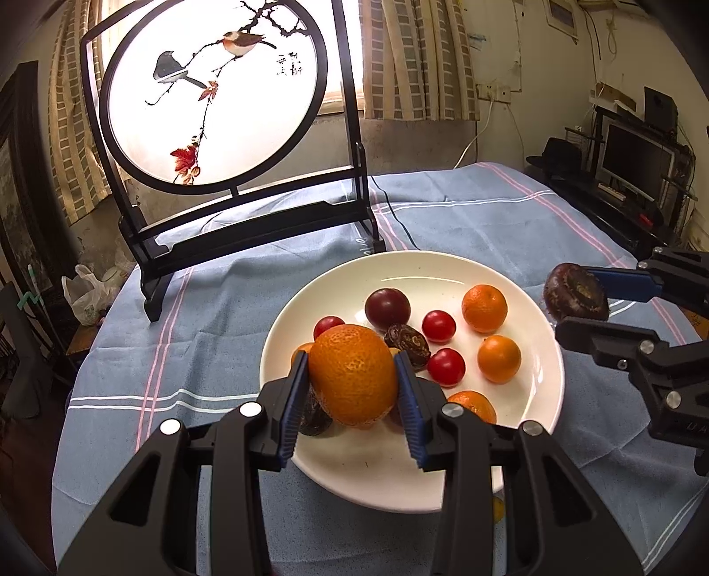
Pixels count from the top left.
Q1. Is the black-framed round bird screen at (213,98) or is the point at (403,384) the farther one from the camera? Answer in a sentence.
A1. For the black-framed round bird screen at (213,98) versus the point at (403,384), the deeper object is the black-framed round bird screen at (213,98).

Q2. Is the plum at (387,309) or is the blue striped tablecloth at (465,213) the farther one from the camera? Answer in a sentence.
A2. For the plum at (387,309) versus the blue striped tablecloth at (465,213), the deeper object is the blue striped tablecloth.

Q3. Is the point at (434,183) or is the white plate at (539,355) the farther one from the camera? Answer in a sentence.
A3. For the point at (434,183) versus the white plate at (539,355), the deeper object is the point at (434,183).

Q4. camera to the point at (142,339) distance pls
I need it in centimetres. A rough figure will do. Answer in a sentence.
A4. The distance from the camera to the point at (142,339) is 29 cm.

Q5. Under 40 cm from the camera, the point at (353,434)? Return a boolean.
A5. True

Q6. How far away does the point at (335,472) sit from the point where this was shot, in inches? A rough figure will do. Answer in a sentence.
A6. The point at (335,472) lies at roughly 6 in from the camera.

